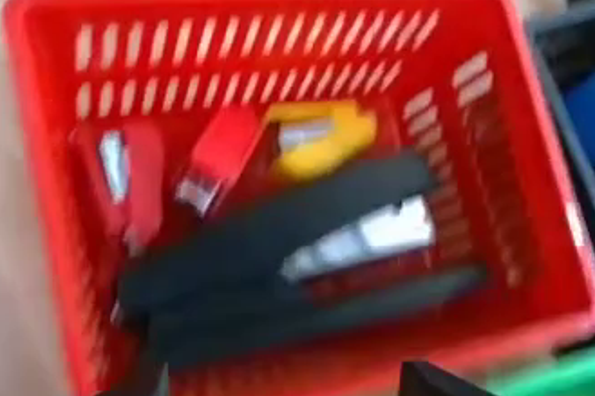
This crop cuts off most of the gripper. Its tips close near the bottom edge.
**Question:** The red basket near (373, 382) closer than 2 cm to the fingertips? Format: JSON
**Answer:** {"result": false}

**Question:** What's the sideways correction so the jaws line up with the black stapler near (301, 266)? Give it in cm. Format: JSON Positive means right.
**Answer:** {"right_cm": 1.0}

**Question:** How far ahead, along the approach direction, is the black stapler near (301, 266) from the gripper fingers? Give it in cm. Format: JSON
**Answer:** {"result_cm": 8.2}

